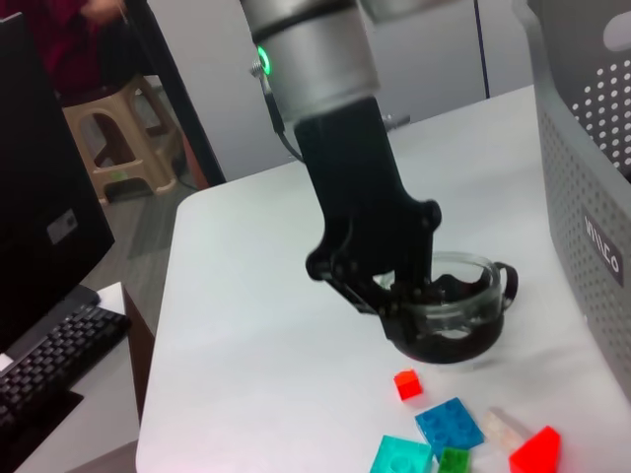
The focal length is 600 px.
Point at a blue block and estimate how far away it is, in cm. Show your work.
Position in the image: (448, 426)
Edge pixels: (427, 440), (471, 418)
Size in the image = √((471 - 427)² + (440 - 418)²) = 49 px
Real size ≈ 3.1 cm
Distance = focal length × real size / size in the image = 600 × 3.1 / 49 = 38.0 cm
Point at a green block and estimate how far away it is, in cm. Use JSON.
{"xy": [456, 458], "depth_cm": 34.8}
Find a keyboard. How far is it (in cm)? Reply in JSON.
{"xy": [77, 344], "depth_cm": 85.5}
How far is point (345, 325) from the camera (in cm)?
48.2
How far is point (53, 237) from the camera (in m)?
0.827
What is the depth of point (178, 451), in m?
0.429
